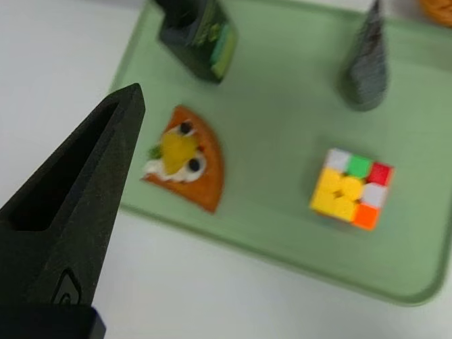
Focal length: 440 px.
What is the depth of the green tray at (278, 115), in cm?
46.2
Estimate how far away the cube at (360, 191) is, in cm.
36.5
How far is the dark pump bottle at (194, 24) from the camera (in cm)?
40.1
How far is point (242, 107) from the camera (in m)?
0.466
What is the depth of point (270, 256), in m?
0.418
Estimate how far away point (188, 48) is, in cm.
39.0
